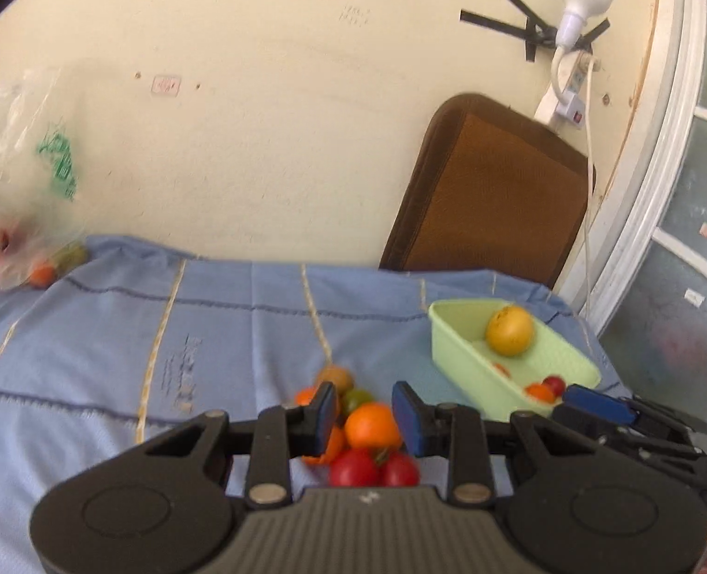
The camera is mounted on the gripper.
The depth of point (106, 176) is 32.2 centimetres.
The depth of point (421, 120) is 39.7 centimetres.
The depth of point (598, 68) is 39.7 centimetres.
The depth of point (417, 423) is 10.6 centimetres.
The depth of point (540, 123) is 40.8 centimetres.
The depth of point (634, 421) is 17.5 centimetres.
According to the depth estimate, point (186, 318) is 30.2 centimetres from the camera.
